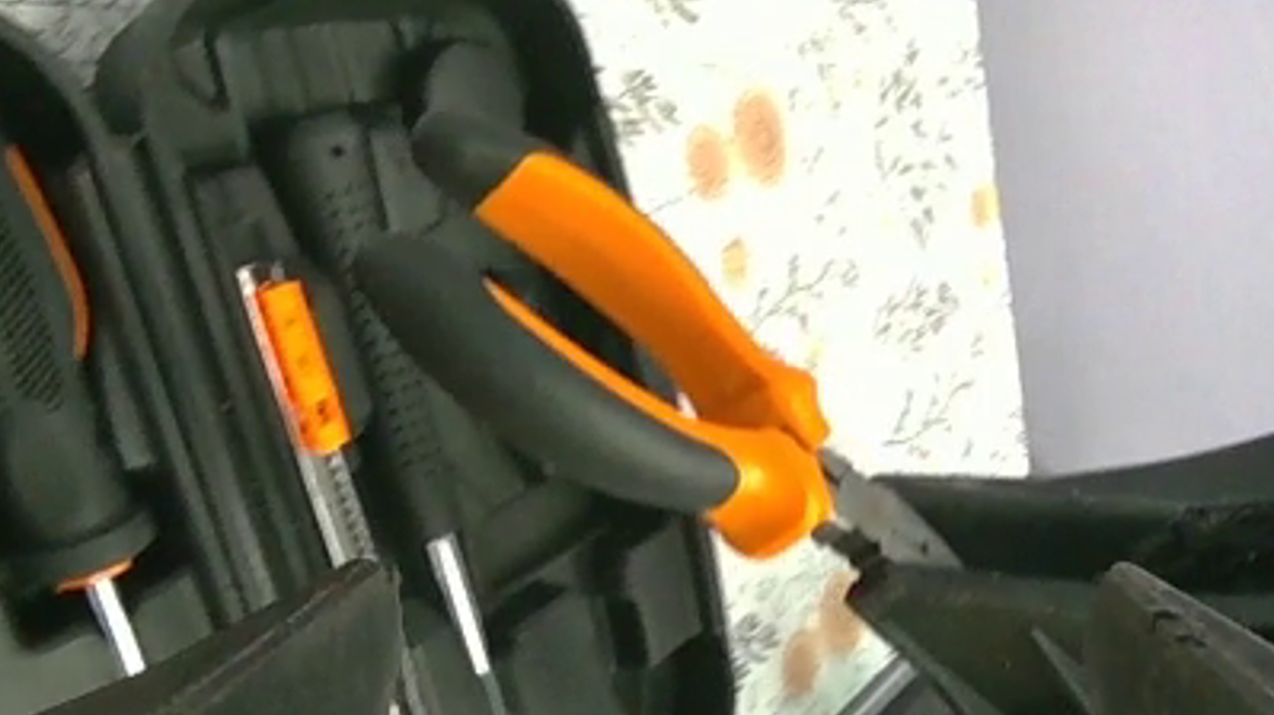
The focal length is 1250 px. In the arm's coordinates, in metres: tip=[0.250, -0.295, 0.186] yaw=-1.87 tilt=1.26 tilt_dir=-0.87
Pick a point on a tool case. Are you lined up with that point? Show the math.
Tool case: pixel (145, 161)
Spot straight below the gripper: (55, 559)
Offset right in the image ~ 0.013 m
Offset up in the image ~ 0.076 m
Image right, in the arm's axes = (cos(yaw), sin(yaw)) = (cos(-1.87), sin(-1.87)) = (-0.295, -0.956)
Image up, in the arm's axes = (-sin(yaw), cos(yaw)) = (0.956, -0.295)
Move = offset right * image right + offset up * image up = 0.013 * (-0.295, -0.956) + 0.076 * (0.956, -0.295) = (0.069, -0.035) m
New position = tip + move = (0.250, -0.295) + (0.069, -0.035) = (0.319, -0.330) m
Length of the move = sqrt(0.069**2 + (-0.035)**2) = 0.077 m
Lined up (within 0.02 m)? 0.077 >= 0.02, so no
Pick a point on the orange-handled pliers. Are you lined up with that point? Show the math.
Orange-handled pliers: pixel (742, 464)
Spot straight below the gripper: (55, 559)
Offset right in the image ~ 0.051 m
Offset up in the image ~ 0.017 m
Image right, in the arm's axes = (cos(yaw), sin(yaw)) = (cos(-1.87), sin(-1.87)) = (-0.295, -0.956)
Image up, in the arm's axes = (-sin(yaw), cos(yaw)) = (0.956, -0.295)
Move = offset right * image right + offset up * image up = 0.051 * (-0.295, -0.956) + 0.017 * (0.956, -0.295) = (0.001, -0.054) m
New position = tip + move = (0.250, -0.295) + (0.001, -0.054) = (0.251, -0.349) m
Length of the move = sqrt(0.001**2 + (-0.054)**2) = 0.054 m
Lined up (within 0.02 m)? 0.054 >= 0.02, so no
